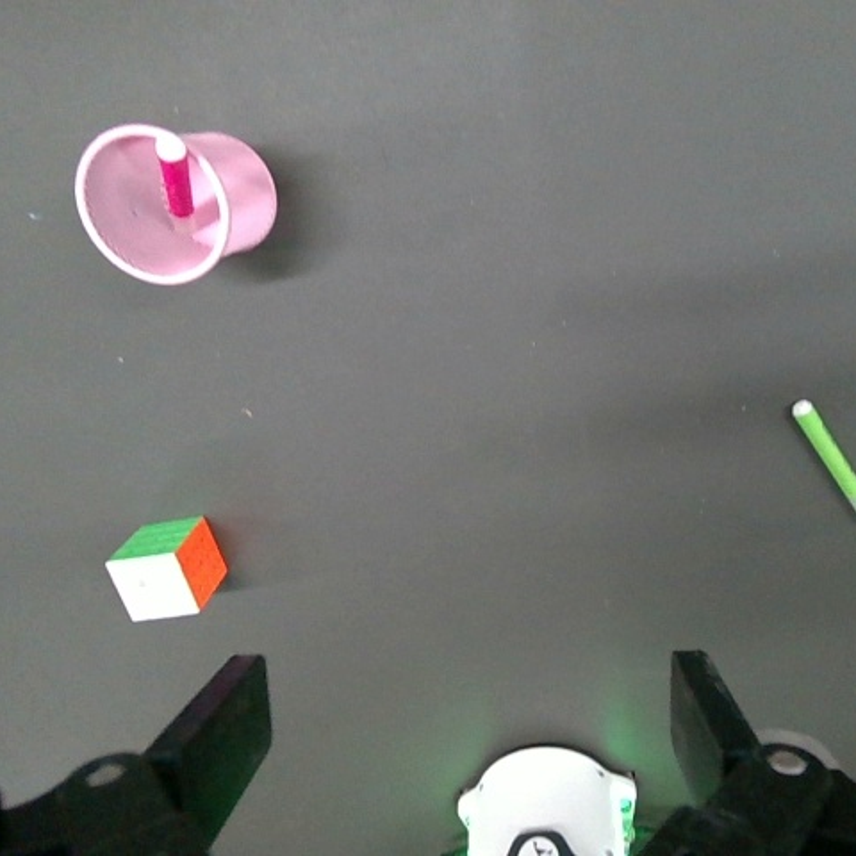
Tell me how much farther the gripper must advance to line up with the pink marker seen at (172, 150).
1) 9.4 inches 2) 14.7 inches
1)
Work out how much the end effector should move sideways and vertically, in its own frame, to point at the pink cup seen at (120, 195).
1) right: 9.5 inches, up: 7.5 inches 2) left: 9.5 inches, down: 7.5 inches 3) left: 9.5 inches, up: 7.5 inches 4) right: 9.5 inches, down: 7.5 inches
3)
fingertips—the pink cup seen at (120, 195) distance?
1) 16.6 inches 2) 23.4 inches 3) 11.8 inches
1)
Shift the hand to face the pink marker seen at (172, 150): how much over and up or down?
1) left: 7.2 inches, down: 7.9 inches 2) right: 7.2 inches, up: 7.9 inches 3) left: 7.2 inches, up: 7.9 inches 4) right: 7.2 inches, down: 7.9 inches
3)
